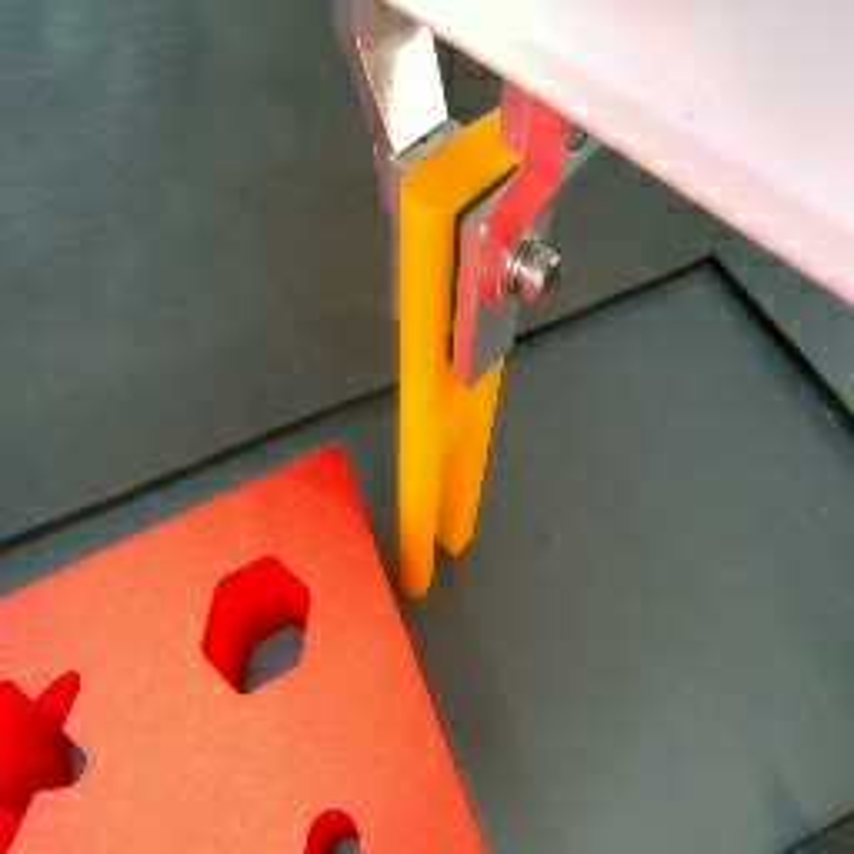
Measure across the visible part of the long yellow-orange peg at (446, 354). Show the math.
Physical size ≈ 14.4 cm
Opposite edges: (432, 580), (461, 134)
Apparent size = sqrt((461 - 432)^2 + (580 - 134)^2) = 447 px
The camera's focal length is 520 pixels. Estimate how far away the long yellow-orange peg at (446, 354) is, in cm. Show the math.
Depth = focal length * physical size / apparent size = 520 * 14.4 / 447 = 16.8 cm
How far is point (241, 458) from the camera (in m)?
0.260
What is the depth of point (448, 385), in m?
0.159
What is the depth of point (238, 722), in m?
0.157
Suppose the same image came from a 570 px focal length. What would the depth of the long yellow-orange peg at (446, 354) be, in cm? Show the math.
Depth = focal length * physical size / apparent size = 570 * 14.4 / 447 = 18.4 cm
